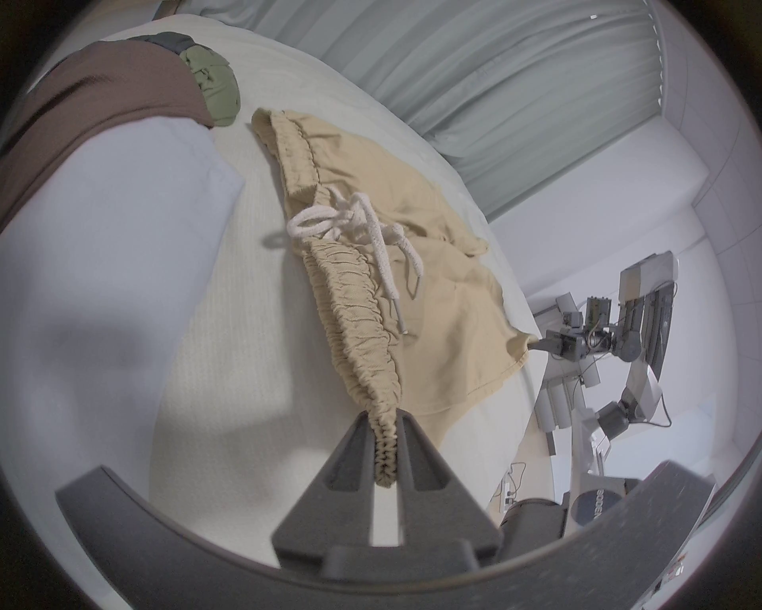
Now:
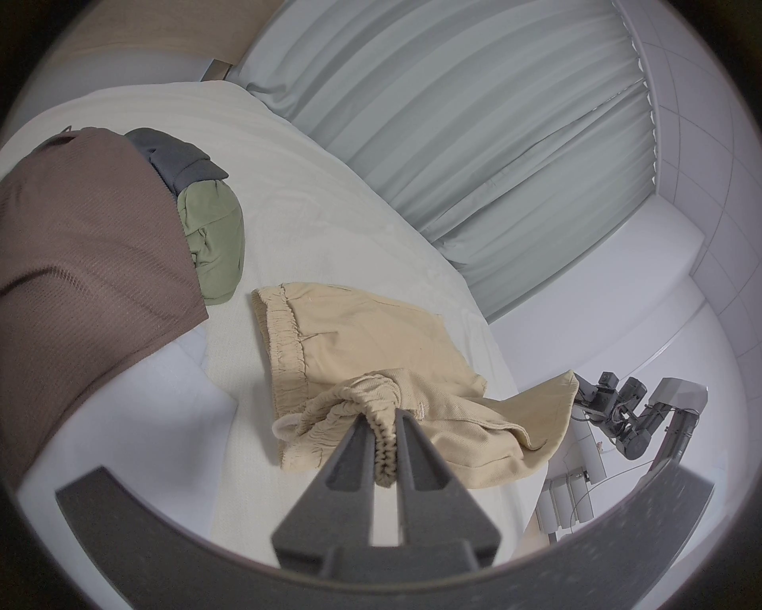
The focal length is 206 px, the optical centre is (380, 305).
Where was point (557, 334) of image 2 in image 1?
[555, 236]
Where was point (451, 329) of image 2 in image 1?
[449, 200]
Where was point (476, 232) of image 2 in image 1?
[468, 123]
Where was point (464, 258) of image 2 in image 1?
[458, 152]
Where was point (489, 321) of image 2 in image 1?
[486, 218]
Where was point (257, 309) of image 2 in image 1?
[259, 129]
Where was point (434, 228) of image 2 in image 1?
[423, 120]
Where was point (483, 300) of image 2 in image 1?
[479, 199]
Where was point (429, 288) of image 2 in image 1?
[423, 164]
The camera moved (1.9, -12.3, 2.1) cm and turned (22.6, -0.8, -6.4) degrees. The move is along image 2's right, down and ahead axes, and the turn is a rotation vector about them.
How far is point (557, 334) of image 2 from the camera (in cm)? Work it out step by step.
Same point in image 1: (555, 236)
Lens distortion: too large to triangulate
Estimated depth: about 163.1 cm
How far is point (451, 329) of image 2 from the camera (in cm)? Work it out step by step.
Same point in image 1: (449, 200)
Lens distortion: too large to triangulate
Estimated depth: about 59.6 cm
